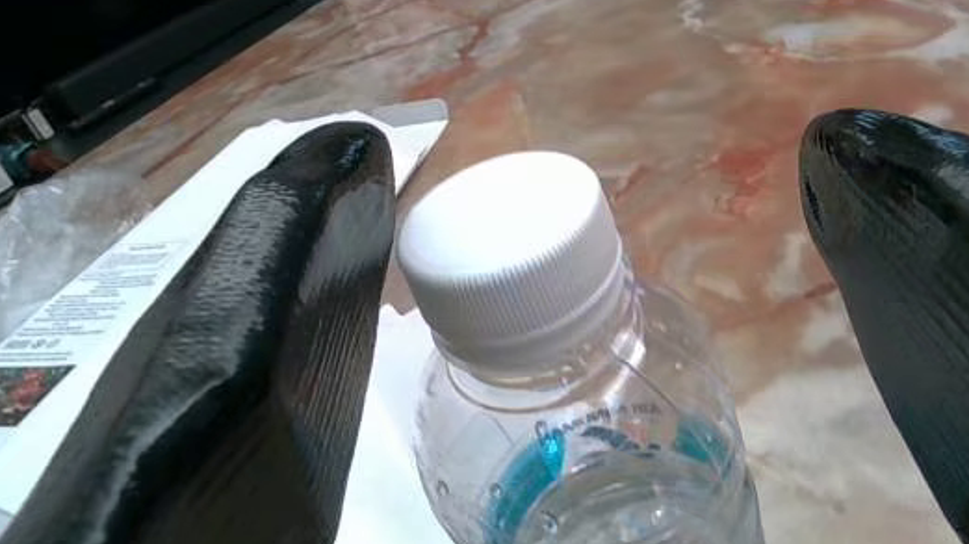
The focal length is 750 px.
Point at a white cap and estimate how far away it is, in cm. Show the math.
Location: (513, 264)
Endpoints: (418, 301), (611, 219)
Span in pixels = √((611 - 418)² + (301 - 219)²) = 210 px
True span ≈ 2.6 cm
Depth = focal length × true span / span in pixels = 750 × 2.6 / 210 = 9.3 cm
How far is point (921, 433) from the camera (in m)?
0.077
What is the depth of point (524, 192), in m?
0.099
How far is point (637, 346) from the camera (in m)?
0.105
